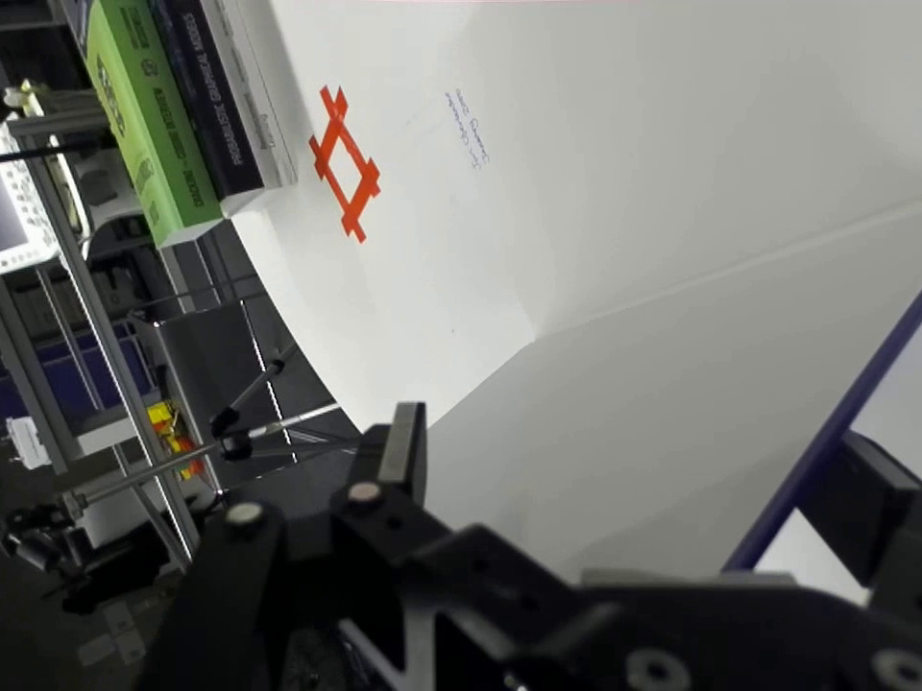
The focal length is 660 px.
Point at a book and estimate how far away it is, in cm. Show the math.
Pixel: (203, 54)
Edge pixels: (185, 106), (230, 91)
Span in pixels = √((230 - 185)² + (106 - 91)²) = 47 px
Real span ≈ 4.7 cm
Depth = focal length × real span / span in pixels = 660 × 4.7 / 47 = 66.0 cm
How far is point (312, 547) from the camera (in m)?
0.113
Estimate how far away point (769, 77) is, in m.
0.250
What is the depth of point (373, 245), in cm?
62.2
